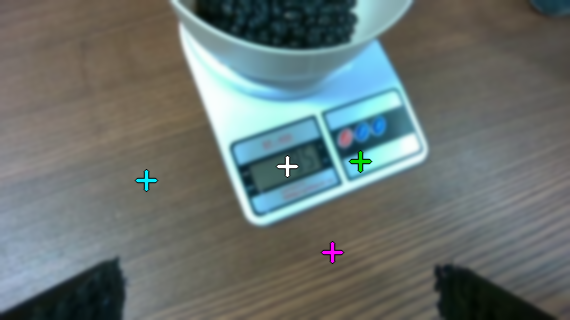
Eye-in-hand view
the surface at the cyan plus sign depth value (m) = 0.25
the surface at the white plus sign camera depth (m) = 0.25
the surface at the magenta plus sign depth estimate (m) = 0.25
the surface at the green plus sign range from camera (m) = 0.25
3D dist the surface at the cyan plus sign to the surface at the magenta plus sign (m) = 0.15
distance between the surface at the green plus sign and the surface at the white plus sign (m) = 0.06
